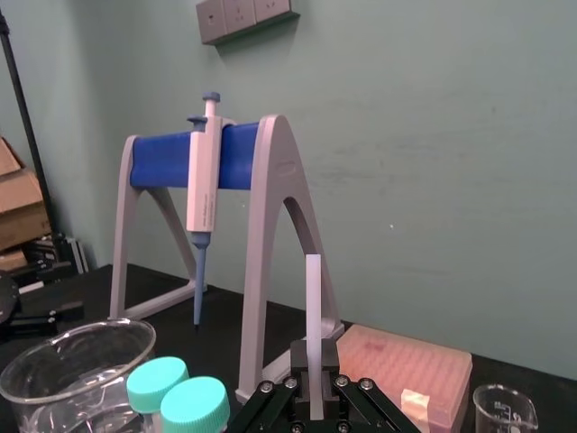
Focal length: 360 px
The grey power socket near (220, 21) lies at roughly seventy-eight centimetres from the camera.
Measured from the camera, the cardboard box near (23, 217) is one hundred fifty-two centimetres away.
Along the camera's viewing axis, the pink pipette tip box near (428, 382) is twenty-eight centimetres out.
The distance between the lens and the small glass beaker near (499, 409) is twenty-seven centimetres.
